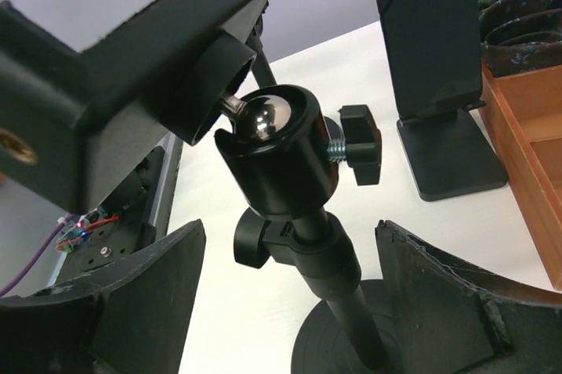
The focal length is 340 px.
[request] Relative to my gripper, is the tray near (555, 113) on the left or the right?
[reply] right
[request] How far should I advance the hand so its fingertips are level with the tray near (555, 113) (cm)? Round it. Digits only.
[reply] 16
